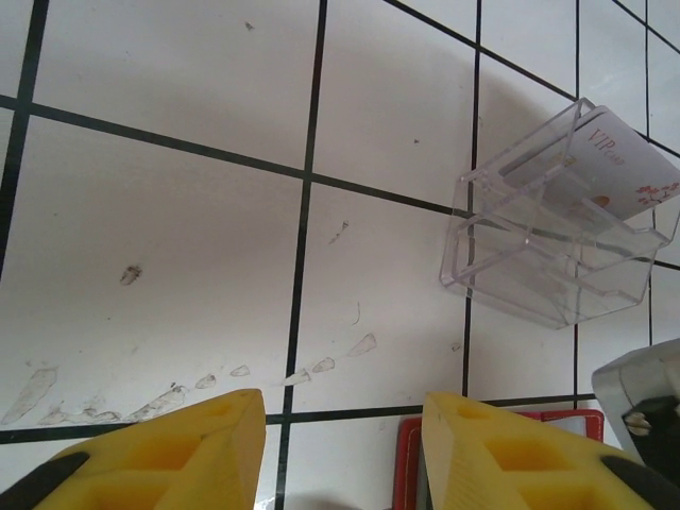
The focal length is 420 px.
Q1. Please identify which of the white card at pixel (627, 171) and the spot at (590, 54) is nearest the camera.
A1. the white card at pixel (627, 171)

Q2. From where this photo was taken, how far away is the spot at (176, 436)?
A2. 2.8 in

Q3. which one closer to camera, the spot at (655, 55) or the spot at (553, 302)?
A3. the spot at (553, 302)

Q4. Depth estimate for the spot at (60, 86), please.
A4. 5.3 in

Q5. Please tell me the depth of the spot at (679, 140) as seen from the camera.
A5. 14.5 in

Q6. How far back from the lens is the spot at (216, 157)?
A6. 6.3 in

